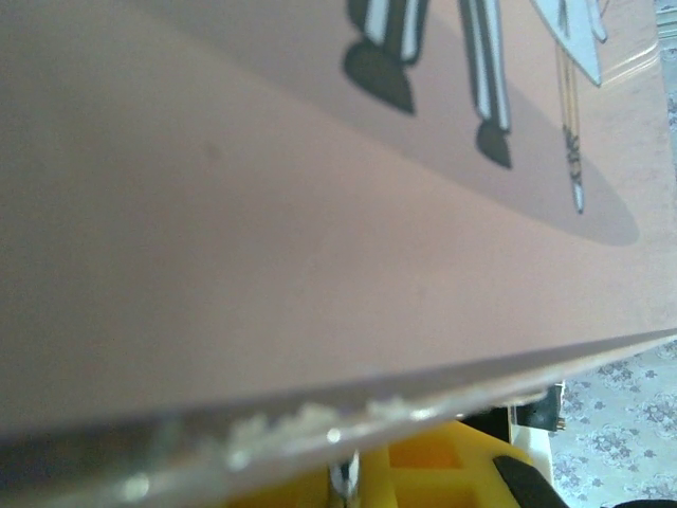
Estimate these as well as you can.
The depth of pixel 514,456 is 6.2 cm.
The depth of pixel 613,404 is 59.9 cm.
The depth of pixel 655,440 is 59.2 cm.
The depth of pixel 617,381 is 59.4 cm.
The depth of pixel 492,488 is 5.4 cm.
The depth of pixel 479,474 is 5.7 cm.
